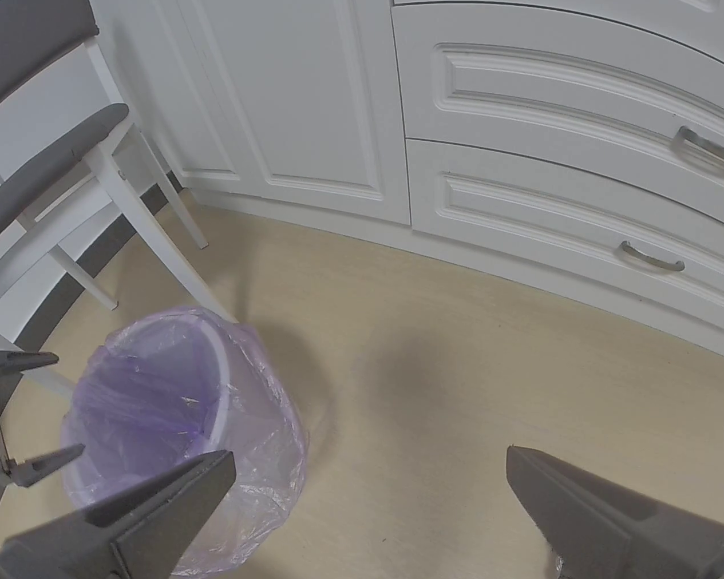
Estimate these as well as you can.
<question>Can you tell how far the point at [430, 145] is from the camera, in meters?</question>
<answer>I'd say 0.406 m.</answer>
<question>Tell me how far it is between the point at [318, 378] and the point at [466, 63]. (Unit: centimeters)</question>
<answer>50.3 cm or so.</answer>
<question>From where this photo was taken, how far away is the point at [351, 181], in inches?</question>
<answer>The camera is 21.3 in from the point at [351, 181].</answer>
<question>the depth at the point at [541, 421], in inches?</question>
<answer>About 14.9 in from the camera.</answer>
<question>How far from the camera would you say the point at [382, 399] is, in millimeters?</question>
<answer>I'd say 449 mm.</answer>
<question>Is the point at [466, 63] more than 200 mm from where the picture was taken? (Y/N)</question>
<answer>Y</answer>
